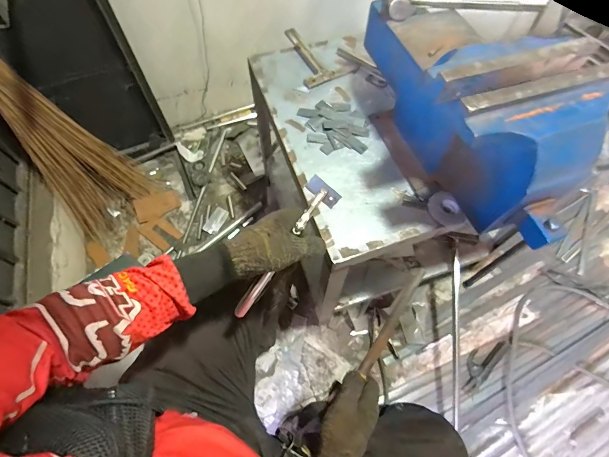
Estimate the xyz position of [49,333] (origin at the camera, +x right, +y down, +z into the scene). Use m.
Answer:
(-0.235, 0.096, 0.308)

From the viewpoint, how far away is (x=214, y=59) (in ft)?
3.948

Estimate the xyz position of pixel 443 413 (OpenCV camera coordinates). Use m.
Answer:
(0.385, 0.510, 0.919)

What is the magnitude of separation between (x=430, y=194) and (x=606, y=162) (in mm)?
1187

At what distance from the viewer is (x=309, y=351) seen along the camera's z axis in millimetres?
999

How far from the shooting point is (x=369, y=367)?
520 millimetres

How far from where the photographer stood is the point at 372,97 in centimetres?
84.3

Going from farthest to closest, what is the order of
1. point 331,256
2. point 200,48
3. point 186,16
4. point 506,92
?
point 200,48 > point 186,16 > point 331,256 > point 506,92

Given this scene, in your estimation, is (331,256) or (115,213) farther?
(115,213)

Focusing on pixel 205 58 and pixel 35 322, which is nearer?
pixel 35 322

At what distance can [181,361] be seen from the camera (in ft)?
1.627

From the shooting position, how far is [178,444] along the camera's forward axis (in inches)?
12.90

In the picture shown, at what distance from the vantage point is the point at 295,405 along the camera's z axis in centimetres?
92.6

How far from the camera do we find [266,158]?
114.1 centimetres

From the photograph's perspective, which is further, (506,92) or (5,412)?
(506,92)

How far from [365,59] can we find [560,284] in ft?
3.207

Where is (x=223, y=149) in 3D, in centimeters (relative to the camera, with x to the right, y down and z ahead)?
(-32.3, -31.8, 130.2)

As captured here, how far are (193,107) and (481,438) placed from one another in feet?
4.859

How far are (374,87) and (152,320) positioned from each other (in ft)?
2.360

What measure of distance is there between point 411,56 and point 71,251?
109.6 centimetres

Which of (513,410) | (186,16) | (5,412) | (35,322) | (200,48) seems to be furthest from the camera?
(200,48)

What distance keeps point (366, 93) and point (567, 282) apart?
93.6 centimetres

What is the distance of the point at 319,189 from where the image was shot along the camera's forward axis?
0.449m
